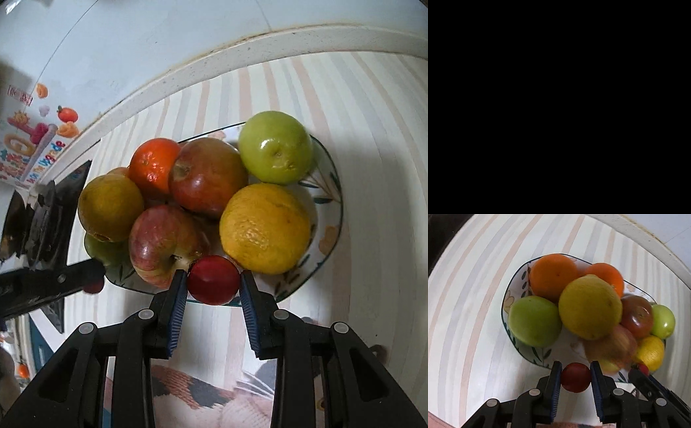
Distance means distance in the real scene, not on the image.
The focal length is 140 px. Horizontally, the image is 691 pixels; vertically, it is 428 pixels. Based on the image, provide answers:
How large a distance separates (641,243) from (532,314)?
1.053 ft

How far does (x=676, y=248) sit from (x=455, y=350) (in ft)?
1.651

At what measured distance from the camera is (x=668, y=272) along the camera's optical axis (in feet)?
0.956

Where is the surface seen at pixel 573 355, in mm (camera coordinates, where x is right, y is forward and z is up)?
(18, 190, -47)

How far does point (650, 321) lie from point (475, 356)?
0.809ft

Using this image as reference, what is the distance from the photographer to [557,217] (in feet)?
0.778

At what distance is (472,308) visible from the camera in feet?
0.586

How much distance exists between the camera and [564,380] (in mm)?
104

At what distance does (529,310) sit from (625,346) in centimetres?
10.6

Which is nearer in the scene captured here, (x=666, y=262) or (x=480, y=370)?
(x=480, y=370)

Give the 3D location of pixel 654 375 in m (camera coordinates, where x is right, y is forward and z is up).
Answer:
(0.189, 0.226, -0.109)

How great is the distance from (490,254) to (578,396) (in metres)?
0.262

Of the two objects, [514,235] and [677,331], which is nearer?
[514,235]

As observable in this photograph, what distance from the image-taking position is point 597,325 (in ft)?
0.385

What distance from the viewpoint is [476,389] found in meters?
0.160

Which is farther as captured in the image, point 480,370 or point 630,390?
point 630,390

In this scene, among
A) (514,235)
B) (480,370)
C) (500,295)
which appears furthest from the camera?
(514,235)

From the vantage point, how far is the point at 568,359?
0.613 ft

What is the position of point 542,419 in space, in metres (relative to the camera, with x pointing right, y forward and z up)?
(-0.011, 0.061, -0.051)

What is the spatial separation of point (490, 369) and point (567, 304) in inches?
5.43

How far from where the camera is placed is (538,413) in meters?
0.062

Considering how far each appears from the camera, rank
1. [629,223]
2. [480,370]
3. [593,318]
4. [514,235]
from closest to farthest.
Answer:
[593,318] < [480,370] < [514,235] < [629,223]

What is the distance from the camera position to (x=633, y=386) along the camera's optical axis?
0.211m
